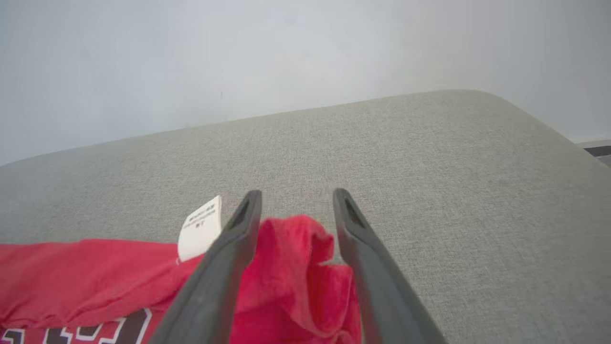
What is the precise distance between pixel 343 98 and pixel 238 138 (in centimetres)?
31.0

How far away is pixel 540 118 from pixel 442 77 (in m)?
0.31

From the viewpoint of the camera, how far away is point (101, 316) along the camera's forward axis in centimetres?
15.4

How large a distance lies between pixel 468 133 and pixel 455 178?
89mm

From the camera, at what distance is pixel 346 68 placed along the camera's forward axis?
507 millimetres

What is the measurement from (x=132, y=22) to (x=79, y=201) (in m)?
0.38

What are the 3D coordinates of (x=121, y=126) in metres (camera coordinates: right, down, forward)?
(-0.475, -0.118, 0.593)

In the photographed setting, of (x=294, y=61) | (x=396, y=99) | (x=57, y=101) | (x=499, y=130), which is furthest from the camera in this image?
(x=57, y=101)

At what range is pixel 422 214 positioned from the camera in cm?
18.9

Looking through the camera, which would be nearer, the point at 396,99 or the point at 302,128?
the point at 302,128

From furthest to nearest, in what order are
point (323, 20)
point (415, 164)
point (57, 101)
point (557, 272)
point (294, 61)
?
point (57, 101) > point (294, 61) > point (323, 20) > point (415, 164) > point (557, 272)

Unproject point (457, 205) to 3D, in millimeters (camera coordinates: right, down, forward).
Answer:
(126, 27, 192)

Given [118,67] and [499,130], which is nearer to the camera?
[499,130]

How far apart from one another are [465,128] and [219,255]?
12.17 inches

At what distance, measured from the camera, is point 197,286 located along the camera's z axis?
0.208 feet

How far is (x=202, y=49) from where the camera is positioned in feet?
1.58

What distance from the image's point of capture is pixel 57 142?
623mm

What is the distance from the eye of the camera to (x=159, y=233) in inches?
8.36

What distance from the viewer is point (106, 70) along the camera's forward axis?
0.51 meters

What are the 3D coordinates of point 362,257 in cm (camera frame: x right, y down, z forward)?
(1.7, 2.6, 7.1)

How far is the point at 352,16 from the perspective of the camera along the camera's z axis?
445mm

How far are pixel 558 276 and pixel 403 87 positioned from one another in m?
0.47

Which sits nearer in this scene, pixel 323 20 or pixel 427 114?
pixel 427 114
